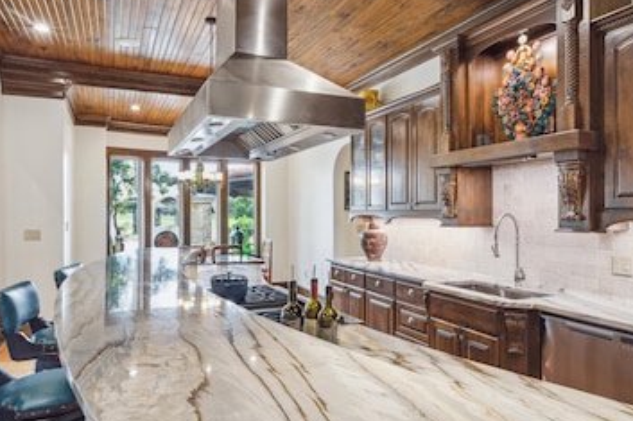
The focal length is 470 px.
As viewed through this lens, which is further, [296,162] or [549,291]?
[296,162]

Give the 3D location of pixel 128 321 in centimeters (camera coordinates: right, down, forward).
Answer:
(-70, 41, 171)

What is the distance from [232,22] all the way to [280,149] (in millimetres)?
938

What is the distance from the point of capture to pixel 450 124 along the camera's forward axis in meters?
3.69

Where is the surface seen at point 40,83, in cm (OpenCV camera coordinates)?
(-291, -134, 486)

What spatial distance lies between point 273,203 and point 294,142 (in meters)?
4.97

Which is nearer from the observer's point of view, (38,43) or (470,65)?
(470,65)

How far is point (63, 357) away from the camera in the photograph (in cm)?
129

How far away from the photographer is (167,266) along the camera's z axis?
353 cm

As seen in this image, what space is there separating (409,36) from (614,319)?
2.82 m

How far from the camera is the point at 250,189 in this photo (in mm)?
8037

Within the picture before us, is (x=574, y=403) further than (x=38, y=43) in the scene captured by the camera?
No

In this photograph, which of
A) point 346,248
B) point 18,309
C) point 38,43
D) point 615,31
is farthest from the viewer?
point 346,248

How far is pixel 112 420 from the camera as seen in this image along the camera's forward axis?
36.1 inches

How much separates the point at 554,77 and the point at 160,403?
10.2 feet

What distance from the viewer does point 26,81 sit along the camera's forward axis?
4.82 m

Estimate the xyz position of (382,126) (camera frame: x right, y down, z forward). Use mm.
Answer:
(647, -837, 4700)

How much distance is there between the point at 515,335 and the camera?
2.79 meters

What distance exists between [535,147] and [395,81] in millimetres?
2367

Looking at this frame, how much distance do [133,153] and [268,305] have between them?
5807mm

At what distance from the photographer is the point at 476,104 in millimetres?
3680

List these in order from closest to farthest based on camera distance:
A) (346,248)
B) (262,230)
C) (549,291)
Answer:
1. (549,291)
2. (346,248)
3. (262,230)

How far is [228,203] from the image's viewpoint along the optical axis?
26.1 ft
